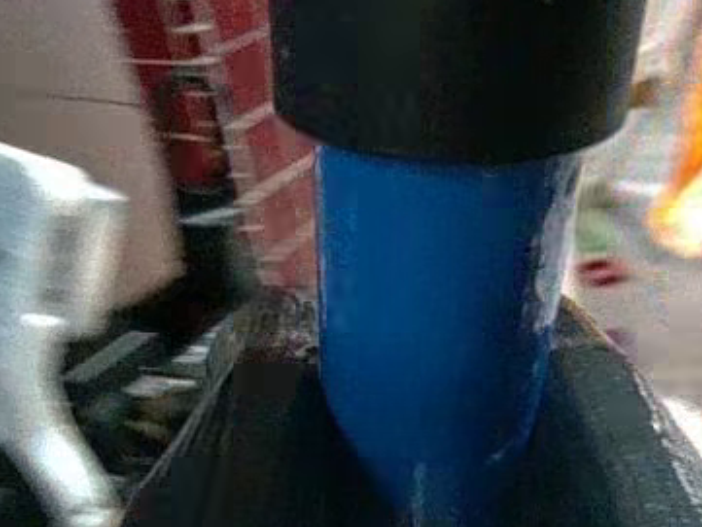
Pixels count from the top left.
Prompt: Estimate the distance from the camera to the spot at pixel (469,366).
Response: 6.1 cm

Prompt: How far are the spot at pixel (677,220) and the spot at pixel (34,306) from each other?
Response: 98.2 cm

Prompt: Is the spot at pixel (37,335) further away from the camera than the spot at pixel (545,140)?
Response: yes

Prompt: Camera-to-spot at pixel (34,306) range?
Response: 16.6 cm

